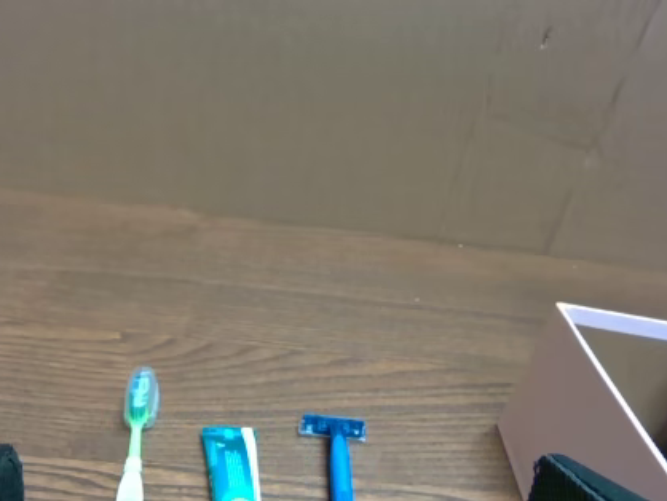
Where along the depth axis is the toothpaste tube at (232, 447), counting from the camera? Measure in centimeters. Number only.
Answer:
30.1
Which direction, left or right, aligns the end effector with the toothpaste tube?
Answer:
left
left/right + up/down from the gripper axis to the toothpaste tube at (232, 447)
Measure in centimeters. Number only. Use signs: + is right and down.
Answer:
[-2.8, 14.3]
